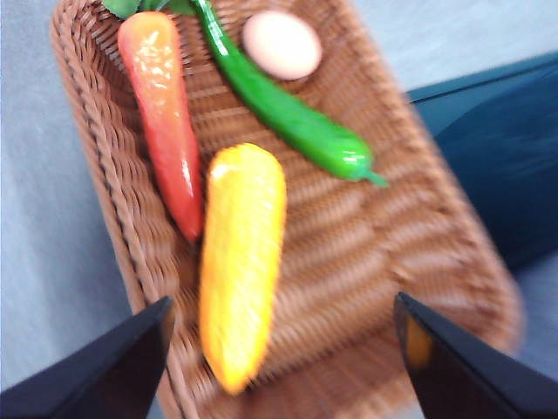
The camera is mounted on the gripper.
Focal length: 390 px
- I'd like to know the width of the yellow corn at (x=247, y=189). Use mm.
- 44 millimeters
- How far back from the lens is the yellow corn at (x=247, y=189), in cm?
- 23.1 centimeters
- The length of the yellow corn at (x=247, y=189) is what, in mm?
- 142 millimeters
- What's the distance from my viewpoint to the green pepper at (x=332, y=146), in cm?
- 26.7 centimeters
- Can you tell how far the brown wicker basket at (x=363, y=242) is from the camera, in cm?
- 28.3 centimeters
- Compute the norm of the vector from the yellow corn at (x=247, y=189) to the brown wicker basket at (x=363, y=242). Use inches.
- 3.9 inches
